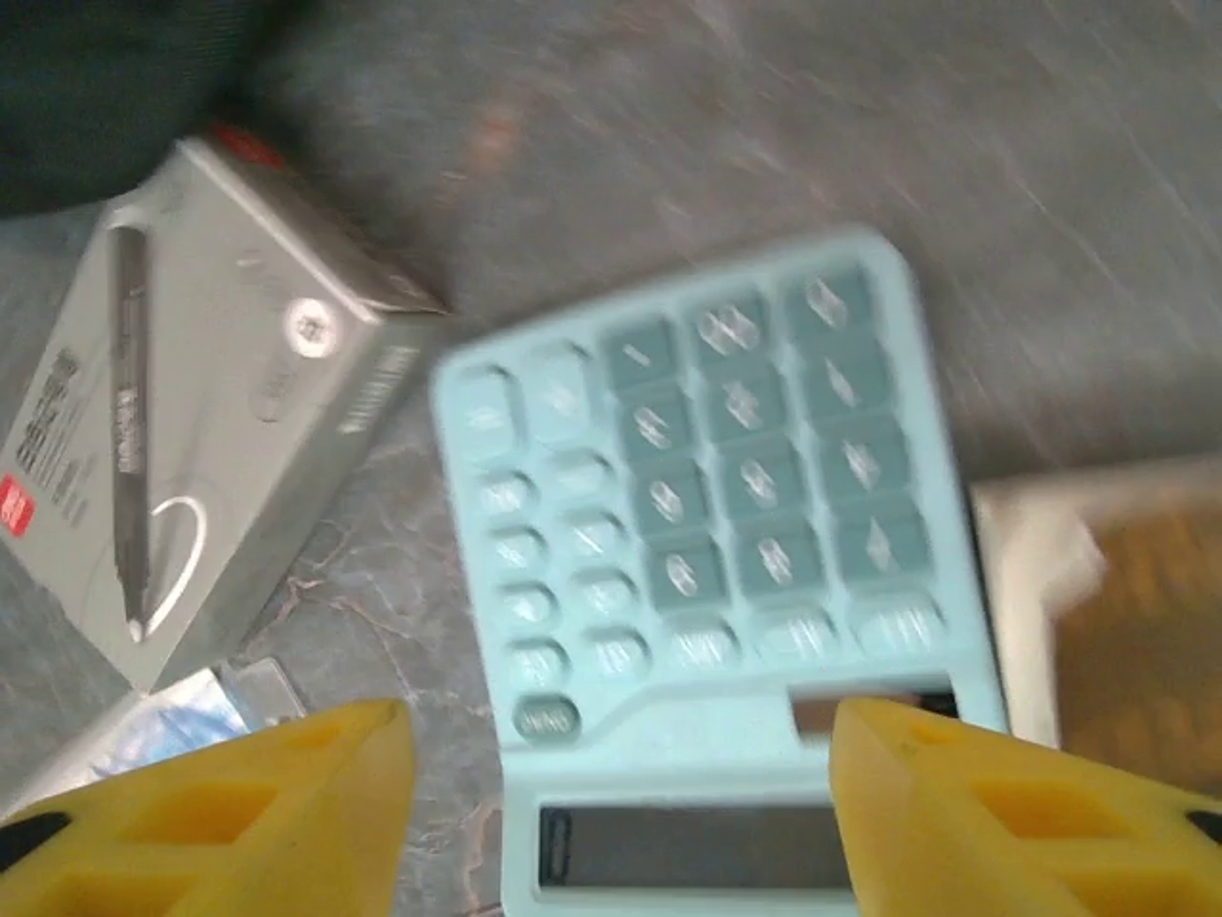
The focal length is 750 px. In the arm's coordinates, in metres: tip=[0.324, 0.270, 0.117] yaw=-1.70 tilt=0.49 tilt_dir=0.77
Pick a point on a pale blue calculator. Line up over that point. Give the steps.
Pale blue calculator: at (726, 554)
Spot straight below the gripper: (756, 563)
Offset right in the image ≈ -0.007 m
Offset up in the image ≈ 0.001 m
Image right, in the arm's axes = (cos(yaw), sin(yaw)) = (cos(-1.70), sin(-1.70)) = (-0.129, -0.992)
Image up, in the arm's axes = (-sin(yaw), cos(yaw)) = (0.992, -0.129)
Move = offset right × image right + offset up × image up = -0.007 × (-0.129, -0.992) + 0.001 × (0.992, -0.129) = (0.002, 0.007) m
Goal = tip + move = (0.324, 0.270) + (0.002, 0.007) = (0.326, 0.277) m
Length of the move = √(0.002² + 0.007²) = 0.007 m
Already lined up (within 0.02 m)? 0.007 < 0.02, so yes
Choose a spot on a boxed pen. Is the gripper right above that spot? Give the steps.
Boxed pen: at (210, 383)
Spot straight below the gripper: (756, 563)
Offset right in the image ≈ -0.140 m
Offset up in the image ≈ 0.037 m
Image right, in the arm's axes = (cos(yaw), sin(yaw)) = (cos(-1.70), sin(-1.70)) = (-0.129, -0.992)
Image up, in the arm's axes = (-sin(yaw), cos(yaw)) = (0.992, -0.129)
Move = offset right × image right + offset up × image up = -0.140 × (-0.129, -0.992) + 0.037 × (0.992, -0.129) = (0.055, 0.134) m
Goal = tip + move = (0.324, 0.270) + (0.055, 0.134) = (0.379, 0.404) m
Length of the move = √(0.055² + 0.134²) = 0.145 m
Lined up (within 0.02 m)? 0.145 ≥ 0.02, so no
